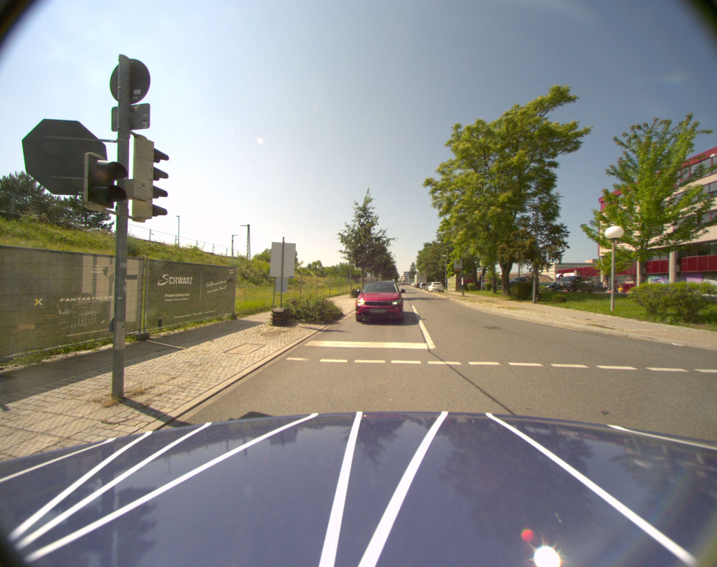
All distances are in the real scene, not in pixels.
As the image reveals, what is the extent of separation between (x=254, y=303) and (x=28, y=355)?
29.2ft

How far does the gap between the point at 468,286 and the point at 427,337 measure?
30.4 metres

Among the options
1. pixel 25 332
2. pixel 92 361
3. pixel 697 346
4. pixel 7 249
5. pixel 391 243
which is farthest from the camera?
pixel 391 243

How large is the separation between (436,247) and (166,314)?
53330mm

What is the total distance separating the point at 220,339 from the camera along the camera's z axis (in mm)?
6971

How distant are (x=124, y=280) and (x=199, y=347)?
2.15m

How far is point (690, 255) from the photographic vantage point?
36.4 m

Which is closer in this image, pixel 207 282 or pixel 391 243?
pixel 207 282

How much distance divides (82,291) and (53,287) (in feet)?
1.42

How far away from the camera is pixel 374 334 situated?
26.0 feet

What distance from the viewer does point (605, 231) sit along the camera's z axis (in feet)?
40.7

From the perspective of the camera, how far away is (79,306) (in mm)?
4871

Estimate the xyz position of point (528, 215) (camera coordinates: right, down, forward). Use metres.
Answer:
(12.52, -5.24, 18.71)

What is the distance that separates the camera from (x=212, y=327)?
8.41 m

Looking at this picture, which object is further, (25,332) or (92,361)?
(92,361)

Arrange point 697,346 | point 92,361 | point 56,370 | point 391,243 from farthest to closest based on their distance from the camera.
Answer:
point 391,243 > point 697,346 > point 92,361 > point 56,370

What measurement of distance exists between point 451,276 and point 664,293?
91.4ft

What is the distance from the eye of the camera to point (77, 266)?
4.79 m

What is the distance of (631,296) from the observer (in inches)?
360

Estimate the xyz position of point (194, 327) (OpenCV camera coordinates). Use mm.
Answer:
(-5311, 1317, 8061)

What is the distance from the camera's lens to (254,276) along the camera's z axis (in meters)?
29.7

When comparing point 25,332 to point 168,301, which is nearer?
point 25,332

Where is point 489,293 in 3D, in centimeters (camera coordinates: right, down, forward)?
(1320, 76, 2565)
